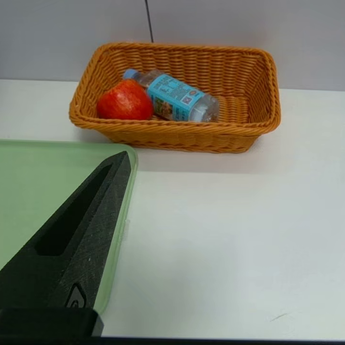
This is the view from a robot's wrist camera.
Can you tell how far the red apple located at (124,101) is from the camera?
~45.5 cm
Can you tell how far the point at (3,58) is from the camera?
~61.3 cm
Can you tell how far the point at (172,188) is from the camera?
~46.4 cm
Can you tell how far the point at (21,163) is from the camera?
~51.4 cm
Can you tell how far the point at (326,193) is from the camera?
~43.3 cm
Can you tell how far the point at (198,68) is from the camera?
~54.4 cm
